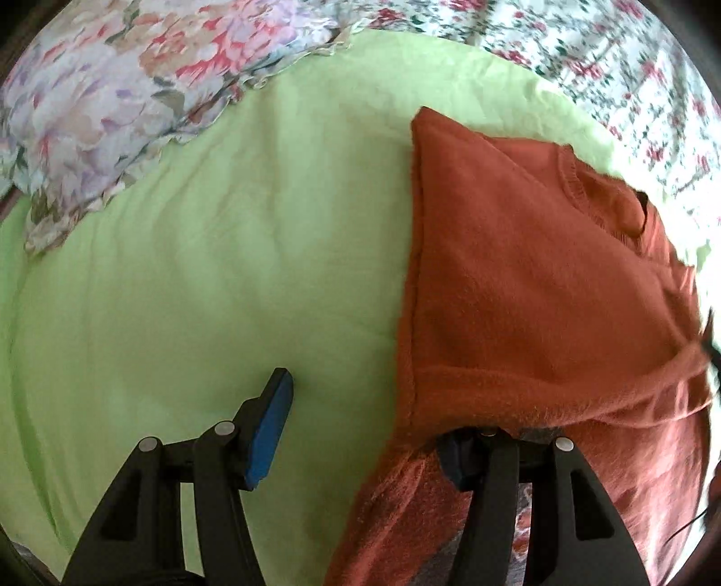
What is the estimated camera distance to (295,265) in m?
0.140

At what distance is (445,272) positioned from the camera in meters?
0.124

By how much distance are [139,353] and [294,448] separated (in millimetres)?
98

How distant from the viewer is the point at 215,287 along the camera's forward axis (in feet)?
0.437

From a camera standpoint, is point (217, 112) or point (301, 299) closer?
point (301, 299)

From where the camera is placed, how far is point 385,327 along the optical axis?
13.0cm

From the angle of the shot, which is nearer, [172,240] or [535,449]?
[535,449]

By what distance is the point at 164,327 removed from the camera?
124 millimetres

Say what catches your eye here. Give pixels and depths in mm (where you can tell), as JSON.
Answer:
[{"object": "flowered pillow", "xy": [90, 99]}, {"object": "sweater", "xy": [541, 293], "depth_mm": 122}, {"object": "flowered bedspread", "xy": [631, 68]}]

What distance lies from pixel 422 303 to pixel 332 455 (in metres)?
0.079

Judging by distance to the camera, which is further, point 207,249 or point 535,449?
point 207,249

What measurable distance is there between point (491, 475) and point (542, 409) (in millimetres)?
36

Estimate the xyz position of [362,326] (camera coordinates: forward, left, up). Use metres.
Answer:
(0.130, -0.003, -0.012)

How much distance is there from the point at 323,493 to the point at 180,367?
0.091m

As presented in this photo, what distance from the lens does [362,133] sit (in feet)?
0.595

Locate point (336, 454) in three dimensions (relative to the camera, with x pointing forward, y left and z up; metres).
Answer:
(0.108, 0.008, -0.066)

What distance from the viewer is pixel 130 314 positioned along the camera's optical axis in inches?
4.91

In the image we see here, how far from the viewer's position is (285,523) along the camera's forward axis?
0.094m
